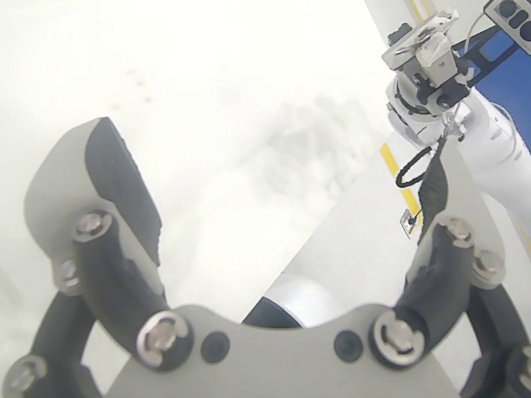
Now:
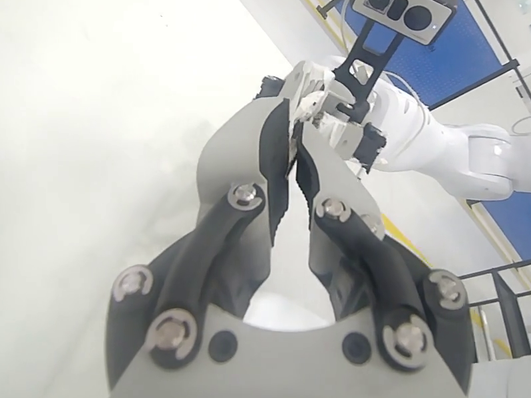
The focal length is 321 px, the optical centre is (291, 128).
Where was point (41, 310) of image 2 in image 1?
[183, 166]
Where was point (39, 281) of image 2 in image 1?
[187, 148]
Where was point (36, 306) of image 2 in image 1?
[181, 163]
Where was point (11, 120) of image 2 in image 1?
[199, 43]
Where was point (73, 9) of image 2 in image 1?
out of view
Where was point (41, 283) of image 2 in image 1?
[187, 150]
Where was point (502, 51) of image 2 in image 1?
out of view
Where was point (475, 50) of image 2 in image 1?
out of view
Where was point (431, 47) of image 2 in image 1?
out of view
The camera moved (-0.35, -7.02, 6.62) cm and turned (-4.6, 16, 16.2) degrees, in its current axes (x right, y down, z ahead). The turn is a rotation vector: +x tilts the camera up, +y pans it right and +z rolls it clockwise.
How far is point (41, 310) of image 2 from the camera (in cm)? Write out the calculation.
Match in image 1: (183, 166)
Lens distortion: too large to triangulate
Estimated depth ≈ 20.7 cm
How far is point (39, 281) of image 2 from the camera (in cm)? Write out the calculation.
Match in image 1: (187, 148)
Lens distortion: too large to triangulate
Estimated depth ≈ 21.3 cm
